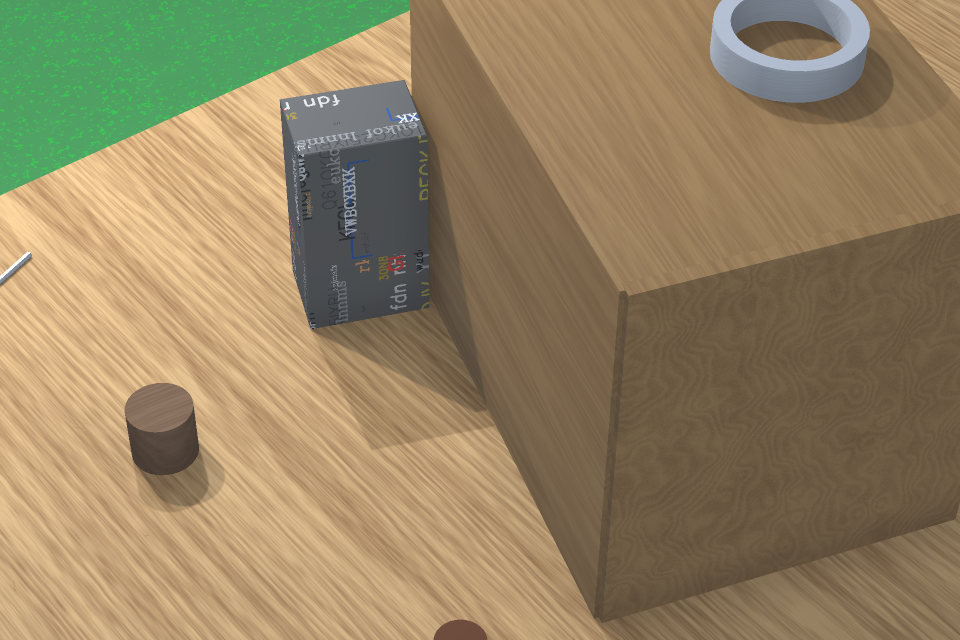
distance camera to the box at column 357, row 202 (feet): 4.7
farther object (the spot at pixel column 865, row 162 | the cylinder at column 162, row 428): cylinder at column 162, row 428
estimated 3D distance, the box at column 357, row 202 to the cylinder at column 162, row 428 (feet): 0.7
more remote of the spot at pixel column 161, row 114 and the spot at pixel column 933, row 140: spot at pixel column 161, row 114
sensor-to-spot at pixel column 615, row 83 distance (feet): 4.1
deeper of the spot at pixel column 157, row 239 and the spot at pixel column 797, row 469: spot at pixel column 157, row 239
